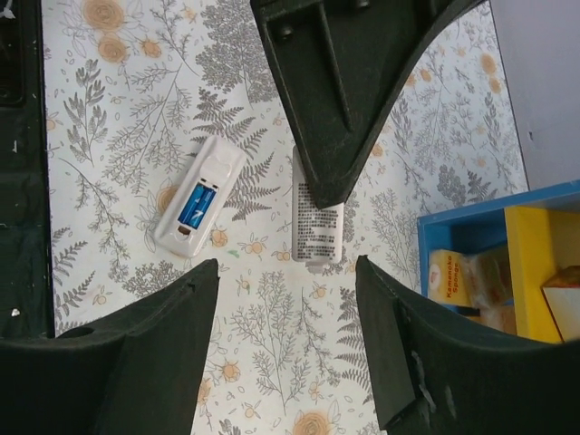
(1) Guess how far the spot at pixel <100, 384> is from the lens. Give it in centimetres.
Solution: 5.6
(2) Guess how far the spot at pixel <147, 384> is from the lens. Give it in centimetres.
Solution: 7.4
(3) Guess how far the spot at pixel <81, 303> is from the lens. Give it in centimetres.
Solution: 32.4
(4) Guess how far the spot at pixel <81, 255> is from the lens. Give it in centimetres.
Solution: 32.9
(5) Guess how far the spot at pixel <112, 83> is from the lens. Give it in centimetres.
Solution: 36.5
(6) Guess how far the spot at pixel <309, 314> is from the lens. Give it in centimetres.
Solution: 41.3
